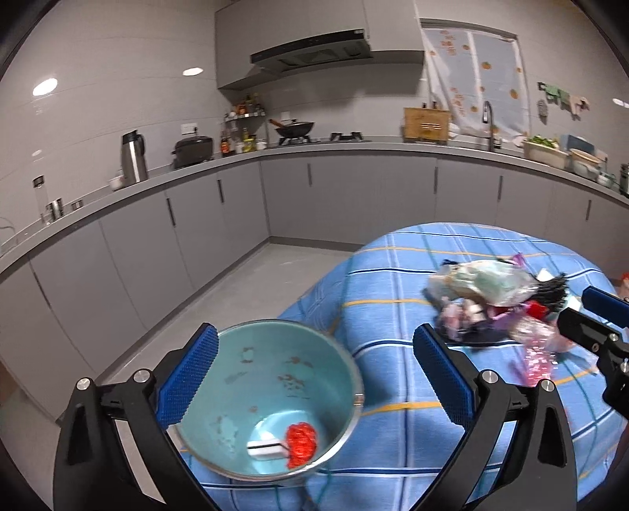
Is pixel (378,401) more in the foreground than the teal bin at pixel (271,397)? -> yes
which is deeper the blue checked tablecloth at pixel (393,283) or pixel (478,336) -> blue checked tablecloth at pixel (393,283)
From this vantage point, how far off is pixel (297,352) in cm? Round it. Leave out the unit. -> 34
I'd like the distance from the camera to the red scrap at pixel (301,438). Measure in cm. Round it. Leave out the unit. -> 32
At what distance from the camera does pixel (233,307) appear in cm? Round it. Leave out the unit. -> 132
